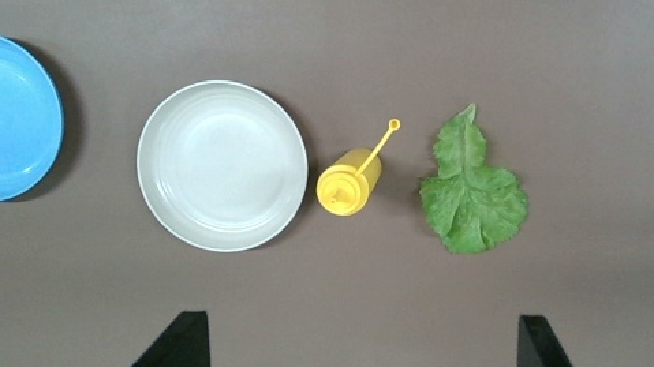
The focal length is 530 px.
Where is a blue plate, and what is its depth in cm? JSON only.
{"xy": [12, 112], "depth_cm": 61.8}
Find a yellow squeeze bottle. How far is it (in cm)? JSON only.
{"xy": [347, 184], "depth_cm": 46.6}
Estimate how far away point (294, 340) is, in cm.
64.4
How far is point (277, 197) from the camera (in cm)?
61.9
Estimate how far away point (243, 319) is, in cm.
64.4
